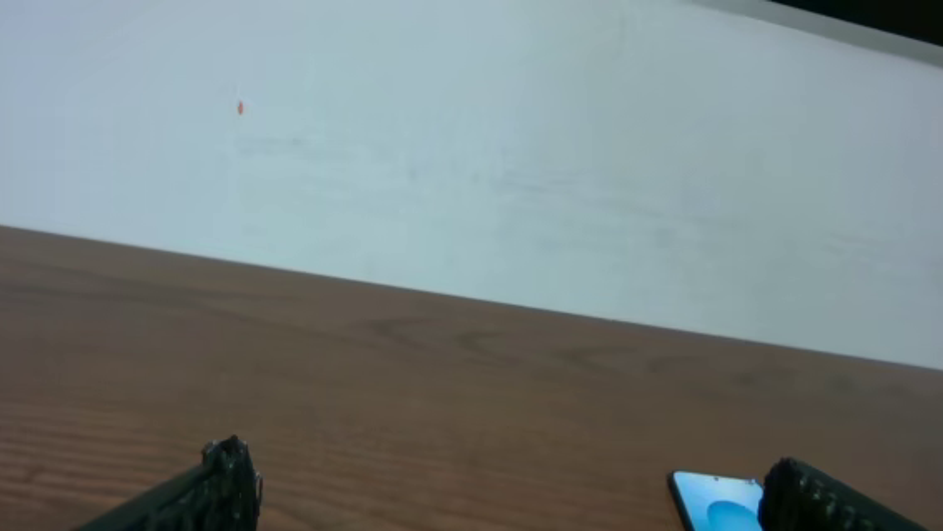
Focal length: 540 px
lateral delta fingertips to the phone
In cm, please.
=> 15.2 cm right
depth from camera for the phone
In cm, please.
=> approx. 39.2 cm
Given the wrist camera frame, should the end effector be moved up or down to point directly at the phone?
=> down
